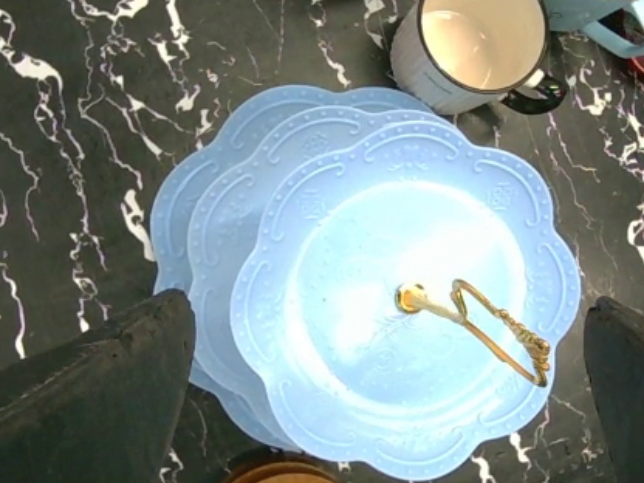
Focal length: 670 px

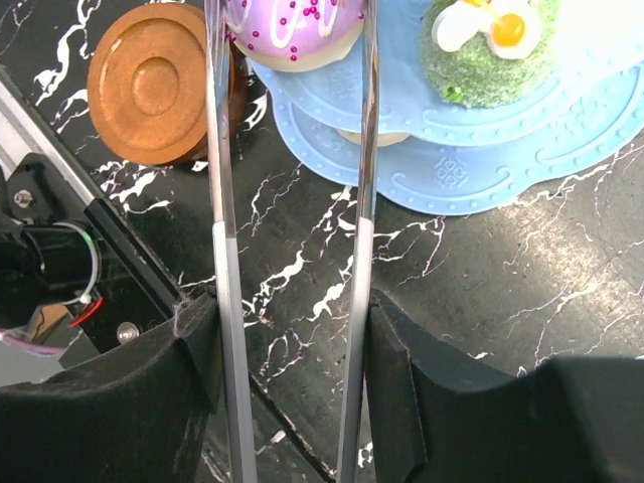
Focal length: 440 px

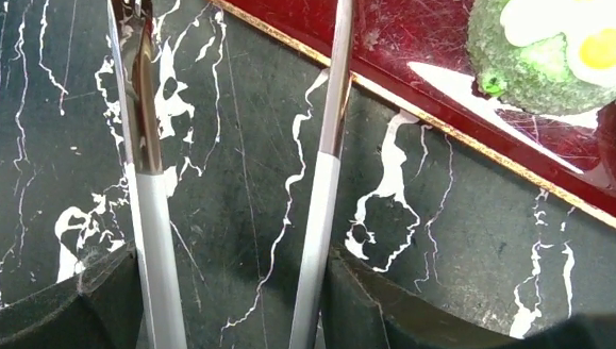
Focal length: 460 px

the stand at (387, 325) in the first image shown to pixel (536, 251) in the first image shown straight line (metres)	0.077
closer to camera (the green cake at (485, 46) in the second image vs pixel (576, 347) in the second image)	green cake at (485, 46) in the second image
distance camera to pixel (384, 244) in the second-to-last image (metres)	0.294
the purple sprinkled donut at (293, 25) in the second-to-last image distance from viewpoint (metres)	0.160
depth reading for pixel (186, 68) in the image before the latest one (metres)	0.293
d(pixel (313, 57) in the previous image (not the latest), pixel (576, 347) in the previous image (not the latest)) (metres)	0.230
